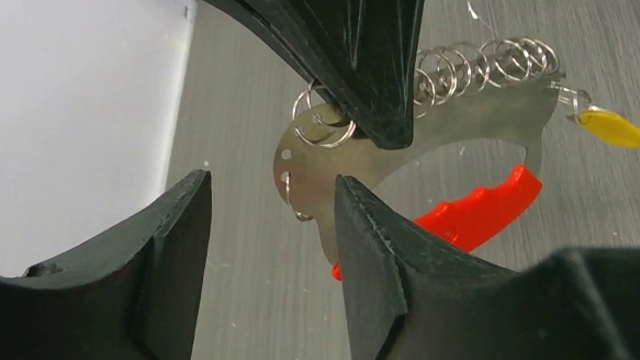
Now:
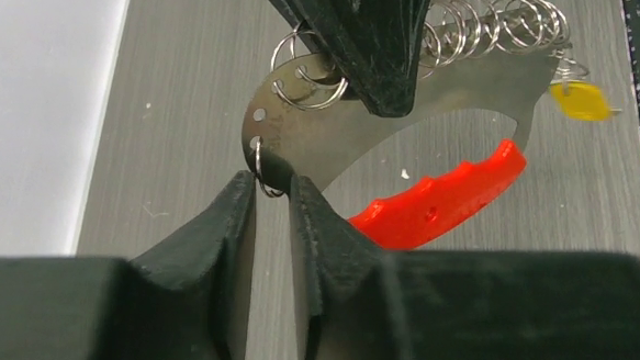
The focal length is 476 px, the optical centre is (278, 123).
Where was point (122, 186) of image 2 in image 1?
hidden
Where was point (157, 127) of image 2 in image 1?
[215, 183]
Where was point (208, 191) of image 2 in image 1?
[264, 240]
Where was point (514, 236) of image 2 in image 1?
hidden
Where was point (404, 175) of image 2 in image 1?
hidden
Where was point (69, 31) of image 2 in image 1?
[134, 100]
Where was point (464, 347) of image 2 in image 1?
on the gripper
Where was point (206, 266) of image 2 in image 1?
on the gripper
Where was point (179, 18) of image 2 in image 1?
[231, 80]
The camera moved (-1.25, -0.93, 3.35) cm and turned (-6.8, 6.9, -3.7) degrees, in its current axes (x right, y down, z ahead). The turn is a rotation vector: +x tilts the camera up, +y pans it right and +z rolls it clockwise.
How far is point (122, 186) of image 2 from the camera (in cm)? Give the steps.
Same point in image 1: hidden, so can't triangulate
Estimated depth ≈ 70.4 cm
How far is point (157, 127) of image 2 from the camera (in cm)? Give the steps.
Same point in image 1: (215, 183)
Lens distortion: small
Corrected for the turn = (215, 183) rotated by (6.8, -6.9, 3.7) degrees = (154, 121)
Shift in y = 121 - 127 = -6 px, too small to triangulate
Estimated depth ≈ 69.8 cm
